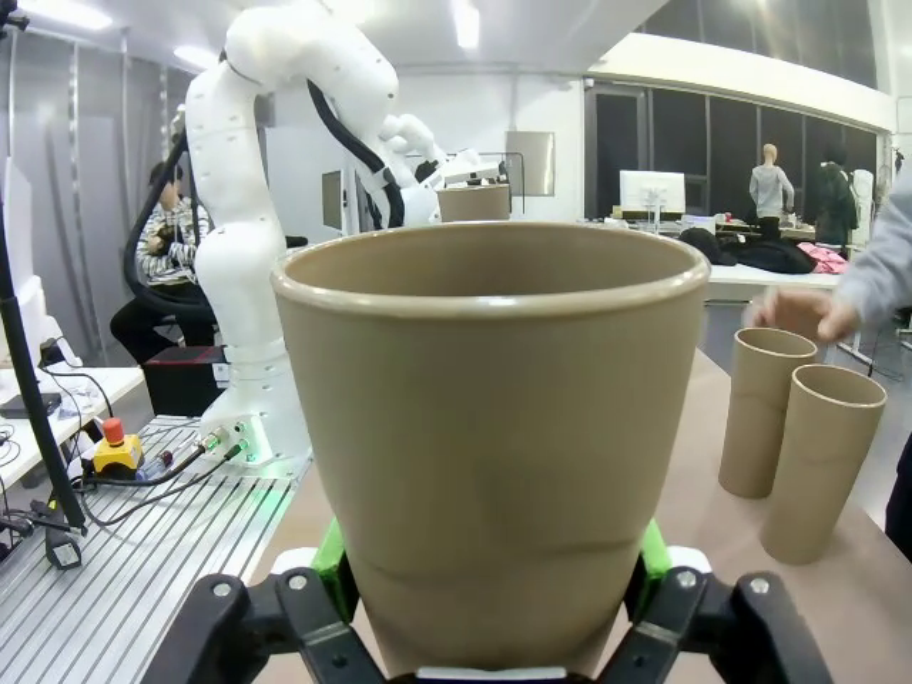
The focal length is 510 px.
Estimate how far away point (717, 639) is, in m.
0.09
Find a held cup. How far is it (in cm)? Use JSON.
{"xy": [492, 429], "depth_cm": 6.7}
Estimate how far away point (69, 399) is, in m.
0.82
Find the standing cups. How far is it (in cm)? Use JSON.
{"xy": [820, 456], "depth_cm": 31.4}
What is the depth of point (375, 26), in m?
4.07
